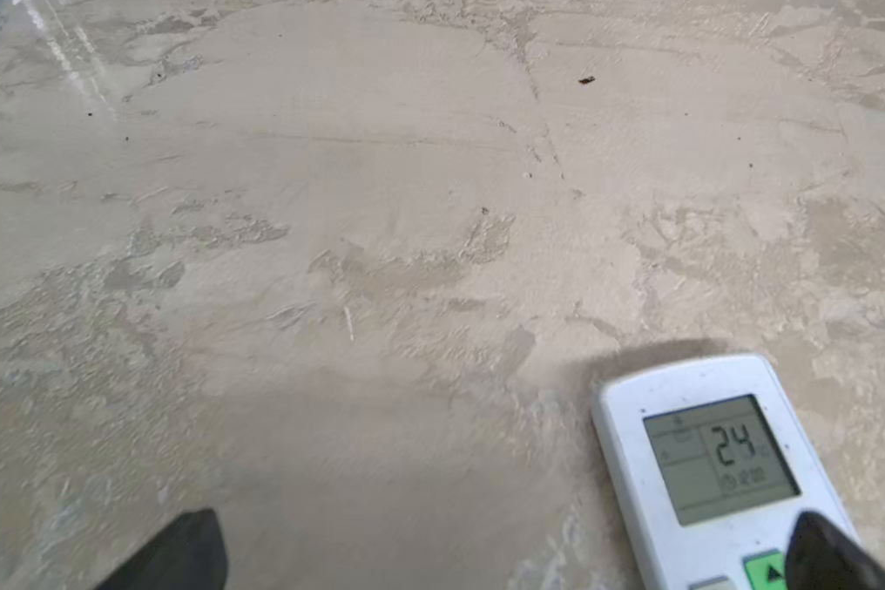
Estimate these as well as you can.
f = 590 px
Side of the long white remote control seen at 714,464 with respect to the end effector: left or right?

Right.

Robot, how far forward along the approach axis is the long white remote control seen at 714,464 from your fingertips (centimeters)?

Approx. 4.9 centimeters.

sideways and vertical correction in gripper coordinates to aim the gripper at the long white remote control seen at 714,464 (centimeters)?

Right: 5.9 centimeters, down: 3.9 centimeters.

